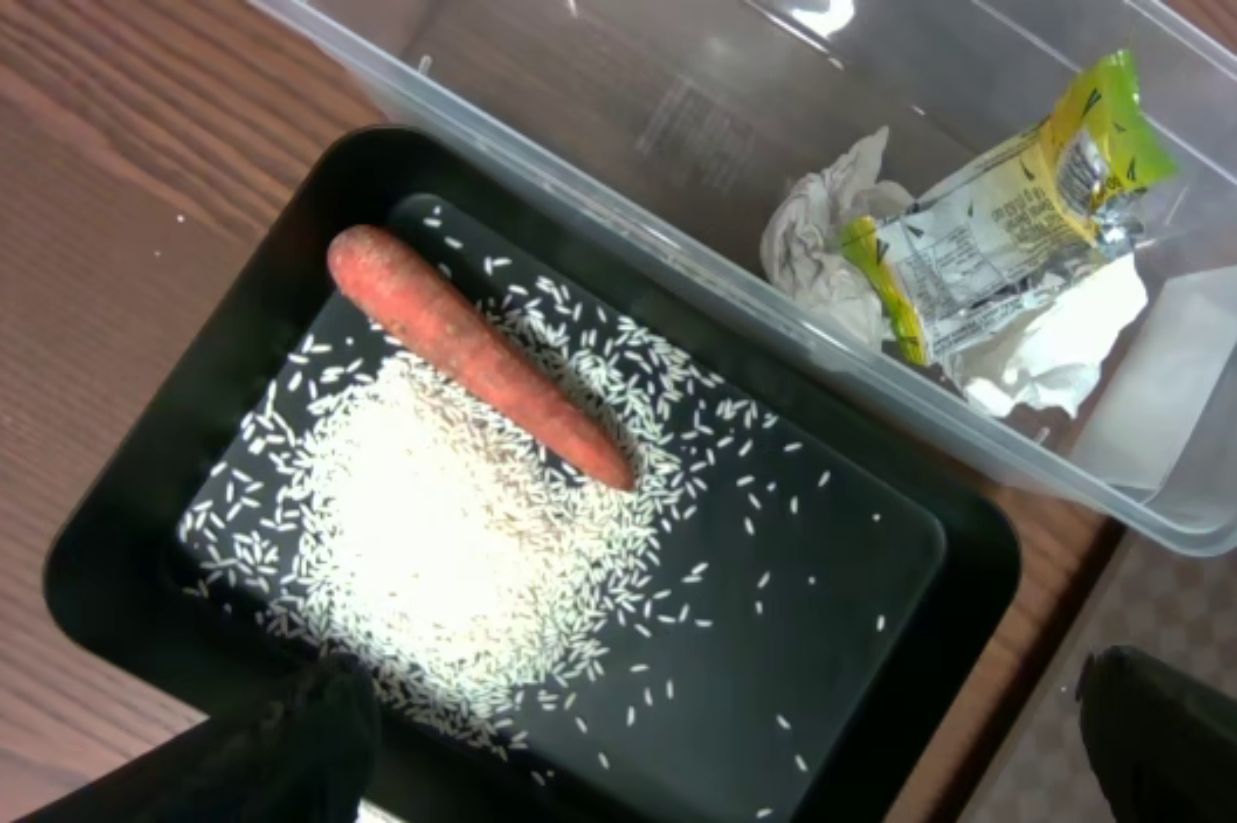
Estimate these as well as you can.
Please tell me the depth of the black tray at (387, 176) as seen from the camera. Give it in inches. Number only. 10.4
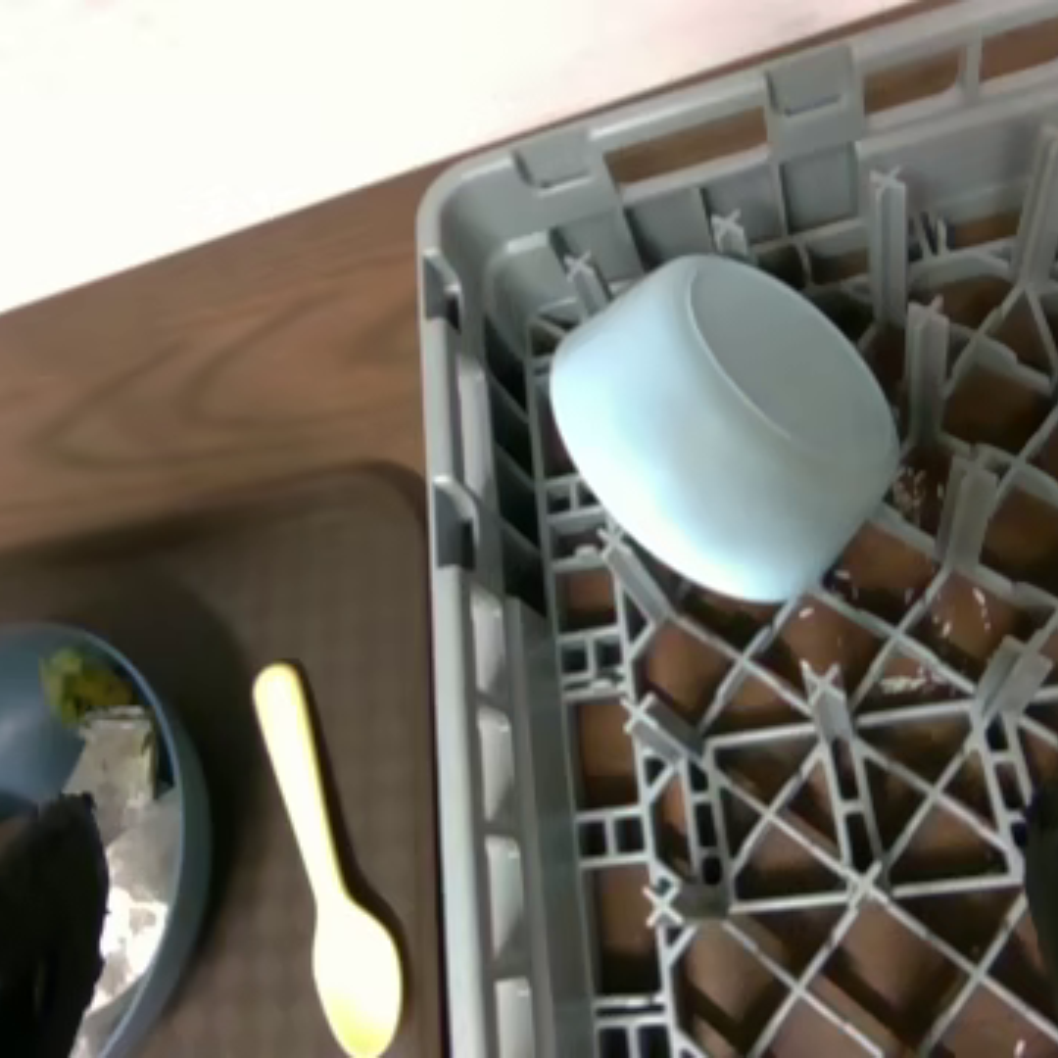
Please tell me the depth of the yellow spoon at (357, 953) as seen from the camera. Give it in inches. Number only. 14.0
